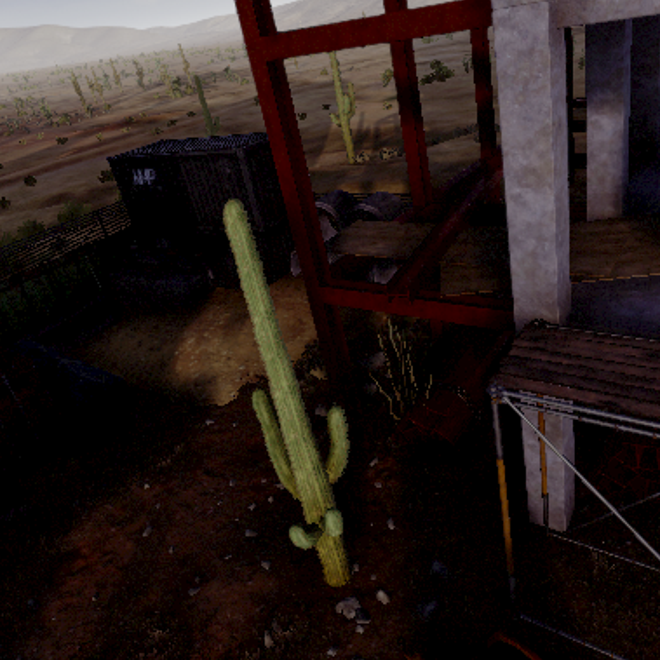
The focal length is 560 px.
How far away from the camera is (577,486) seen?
9.73 metres

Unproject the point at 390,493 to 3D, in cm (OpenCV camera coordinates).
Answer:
(120, 299, 1061)

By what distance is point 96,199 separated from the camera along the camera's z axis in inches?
2058

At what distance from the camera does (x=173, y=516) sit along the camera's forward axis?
11420 mm

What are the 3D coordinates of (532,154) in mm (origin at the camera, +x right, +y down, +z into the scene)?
(2383, -2078, 6177)

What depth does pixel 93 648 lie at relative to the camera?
30.7ft

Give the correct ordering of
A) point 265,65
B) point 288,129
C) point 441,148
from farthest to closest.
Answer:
point 441,148 → point 288,129 → point 265,65

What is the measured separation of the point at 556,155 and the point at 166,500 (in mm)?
9749

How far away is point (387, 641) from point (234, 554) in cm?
313

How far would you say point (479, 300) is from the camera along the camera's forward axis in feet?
27.0

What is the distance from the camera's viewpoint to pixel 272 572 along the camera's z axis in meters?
9.56

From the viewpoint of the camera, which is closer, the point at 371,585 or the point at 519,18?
the point at 519,18

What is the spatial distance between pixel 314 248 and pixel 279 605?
18.7 ft

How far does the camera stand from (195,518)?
11.3 meters

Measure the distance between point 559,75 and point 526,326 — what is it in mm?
3060

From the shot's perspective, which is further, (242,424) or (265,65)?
(242,424)

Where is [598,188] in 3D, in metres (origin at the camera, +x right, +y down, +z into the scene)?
(4.97, -2.62, 9.66)

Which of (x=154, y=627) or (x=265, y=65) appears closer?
(x=265, y=65)

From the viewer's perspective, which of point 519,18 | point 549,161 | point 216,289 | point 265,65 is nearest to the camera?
point 519,18

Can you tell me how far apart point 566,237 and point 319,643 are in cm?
668

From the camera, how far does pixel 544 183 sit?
6271mm

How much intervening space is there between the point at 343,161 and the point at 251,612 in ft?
134

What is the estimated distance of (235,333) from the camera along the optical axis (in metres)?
16.6
